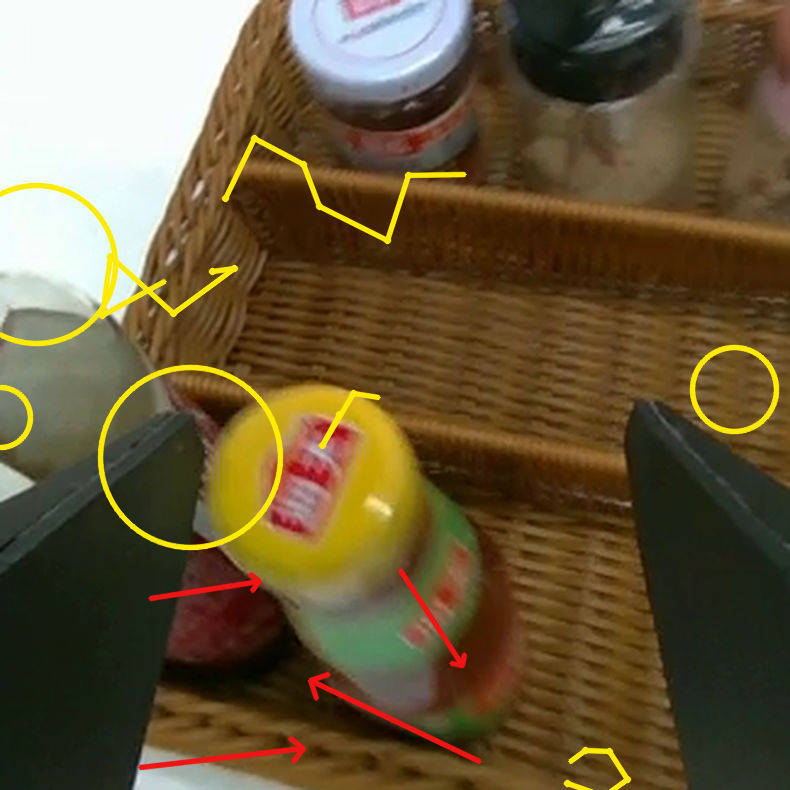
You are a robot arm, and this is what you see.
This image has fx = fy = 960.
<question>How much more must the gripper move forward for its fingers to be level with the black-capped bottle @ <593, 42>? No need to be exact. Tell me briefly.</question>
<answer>The approach depth from the fingertips to the black-capped bottle @ <593, 42> is about 16 cm.</answer>
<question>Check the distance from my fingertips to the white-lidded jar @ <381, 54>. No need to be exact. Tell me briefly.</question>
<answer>Distance from the claw tips to the white-lidded jar @ <381, 54> is estimated at 19 cm.</answer>
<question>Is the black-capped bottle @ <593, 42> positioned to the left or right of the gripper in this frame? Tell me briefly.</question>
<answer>The lateral correction needed for the black-capped bottle @ <593, 42> is to the right.</answer>
